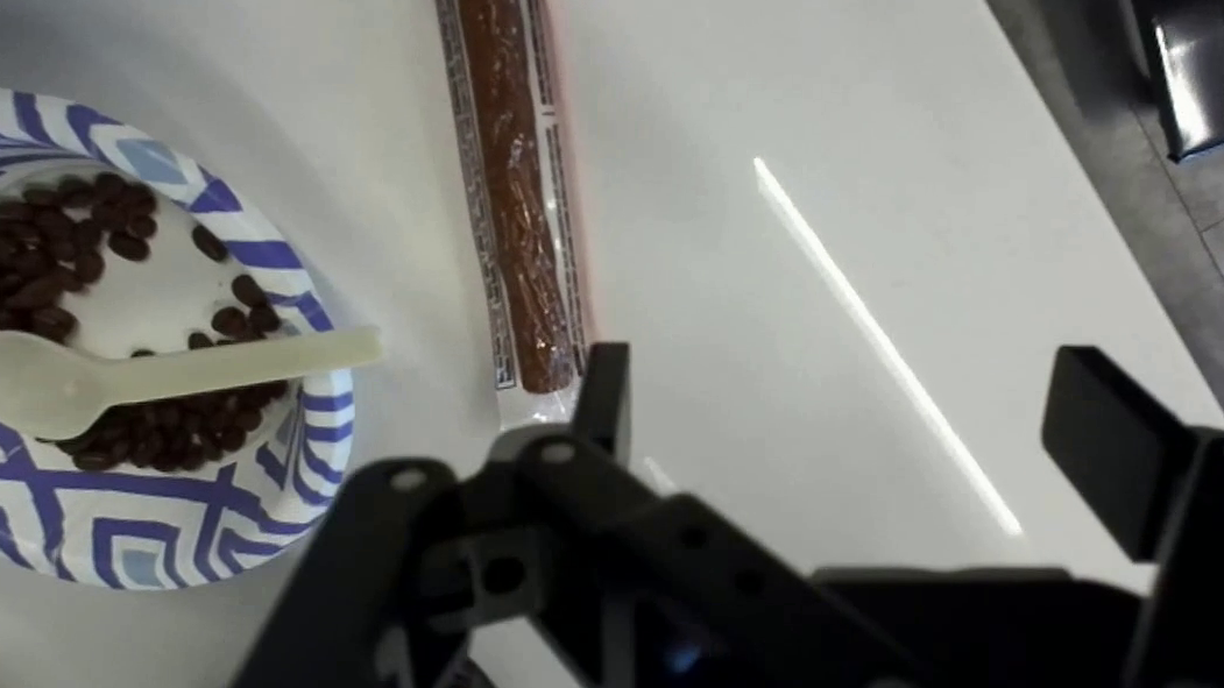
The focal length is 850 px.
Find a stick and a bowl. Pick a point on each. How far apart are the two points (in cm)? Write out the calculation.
Stick: pixel (509, 136), depth ≈ 22.0 cm
Bowl: pixel (153, 297), depth ≈ 25.4 cm
Difference across the image ≈ 12.0 cm
Depth difference = 25.4 − 22.0 = 3.4 cm
Straight-line distance = √(difference across the image² + depth difference²) = √(12.0² + 3.4²) = 12.5 cm
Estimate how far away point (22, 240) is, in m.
0.246
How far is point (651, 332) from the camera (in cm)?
25.4
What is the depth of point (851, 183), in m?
0.232
